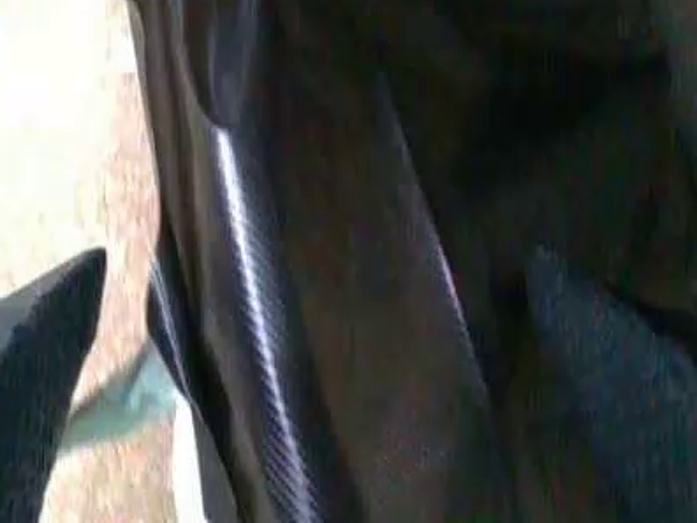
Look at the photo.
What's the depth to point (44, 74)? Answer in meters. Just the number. 0.398
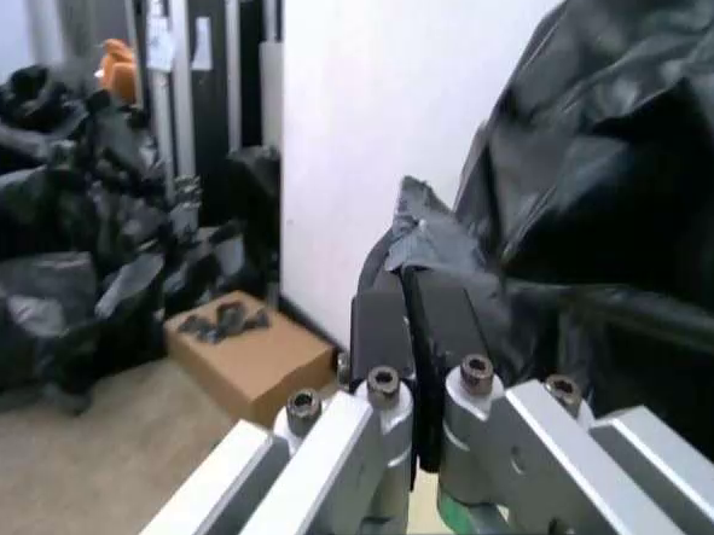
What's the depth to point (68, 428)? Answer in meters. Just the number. 0.619
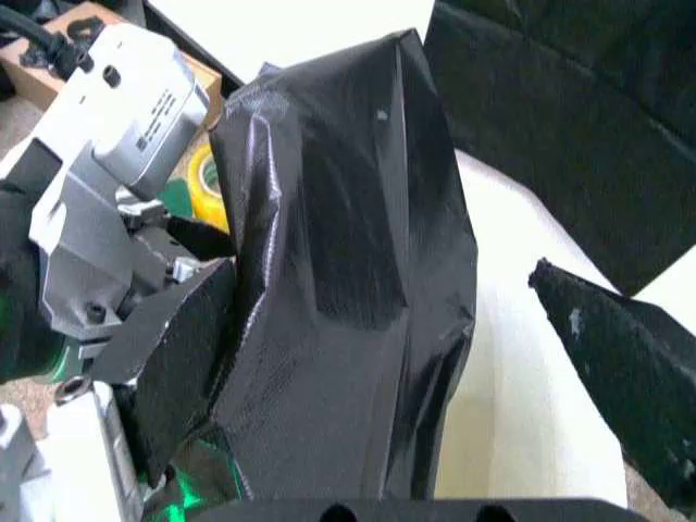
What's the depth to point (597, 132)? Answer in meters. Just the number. 0.318
